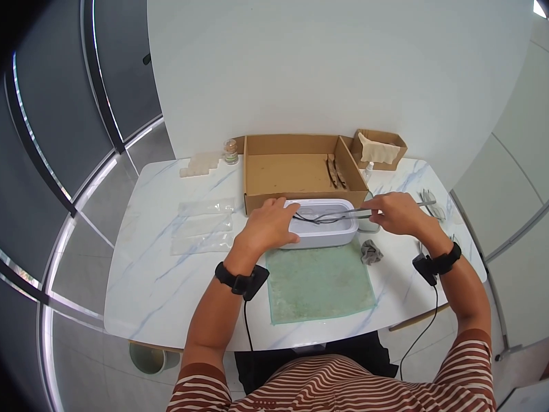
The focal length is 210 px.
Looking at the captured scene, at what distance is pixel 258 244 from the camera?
33.9cm

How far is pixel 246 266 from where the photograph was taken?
1.092ft

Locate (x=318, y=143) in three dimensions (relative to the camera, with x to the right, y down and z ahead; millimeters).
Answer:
(154, -226, 722)

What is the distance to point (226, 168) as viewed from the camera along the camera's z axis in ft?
2.222

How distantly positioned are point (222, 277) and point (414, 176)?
77.3 cm

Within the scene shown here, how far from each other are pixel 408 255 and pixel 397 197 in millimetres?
253

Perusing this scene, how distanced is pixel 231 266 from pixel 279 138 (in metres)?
0.516

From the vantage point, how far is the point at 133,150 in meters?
2.009

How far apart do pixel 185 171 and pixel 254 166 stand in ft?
0.772

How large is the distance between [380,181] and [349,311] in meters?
0.471

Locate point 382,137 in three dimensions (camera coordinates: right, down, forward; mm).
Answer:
(392, -258, 670)

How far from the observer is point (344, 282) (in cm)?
44.9

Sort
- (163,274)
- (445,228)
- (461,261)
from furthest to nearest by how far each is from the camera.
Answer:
(445,228) > (163,274) > (461,261)

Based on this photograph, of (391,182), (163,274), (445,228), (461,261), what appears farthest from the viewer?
(391,182)

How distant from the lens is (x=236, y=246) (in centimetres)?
34.8

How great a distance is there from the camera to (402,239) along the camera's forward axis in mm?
523

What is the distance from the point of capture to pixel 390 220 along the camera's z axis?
344 millimetres

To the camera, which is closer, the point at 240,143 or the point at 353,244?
the point at 353,244

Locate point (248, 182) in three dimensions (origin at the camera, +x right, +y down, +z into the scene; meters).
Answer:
(-0.081, -0.072, 0.644)

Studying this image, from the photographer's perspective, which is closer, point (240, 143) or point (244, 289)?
point (244, 289)

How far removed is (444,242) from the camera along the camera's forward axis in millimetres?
274

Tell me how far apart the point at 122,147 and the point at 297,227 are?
2.557 meters

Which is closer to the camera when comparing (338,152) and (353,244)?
(353,244)
